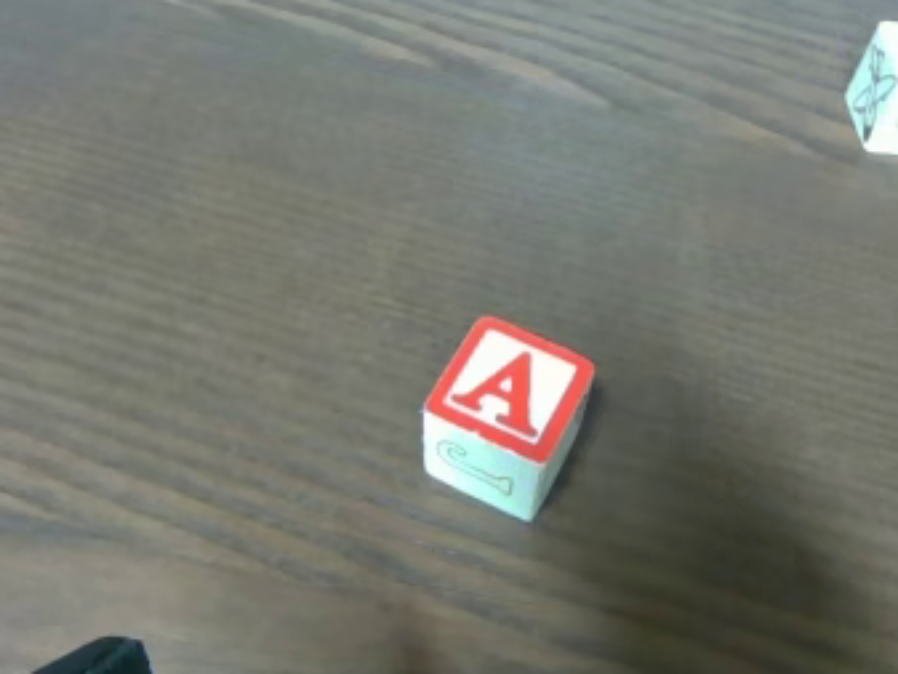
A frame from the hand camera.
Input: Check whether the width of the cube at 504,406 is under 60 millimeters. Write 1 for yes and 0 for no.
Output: 1
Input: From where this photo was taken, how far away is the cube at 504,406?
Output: 187 millimeters
